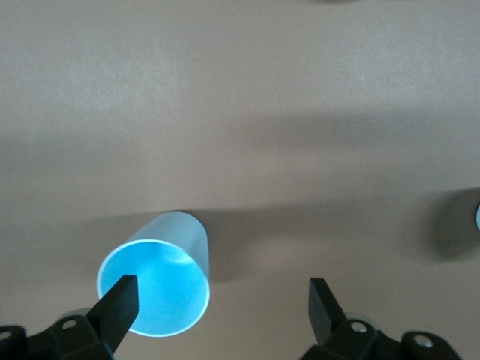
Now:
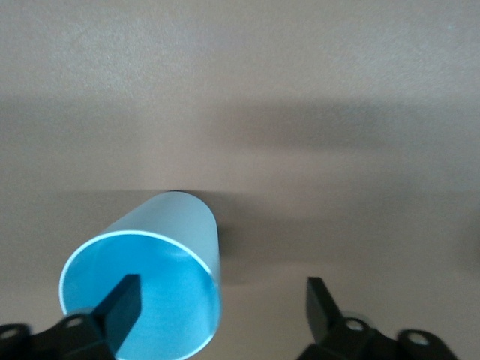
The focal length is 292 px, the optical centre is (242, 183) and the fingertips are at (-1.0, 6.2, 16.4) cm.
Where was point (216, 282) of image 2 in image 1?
[206, 278]
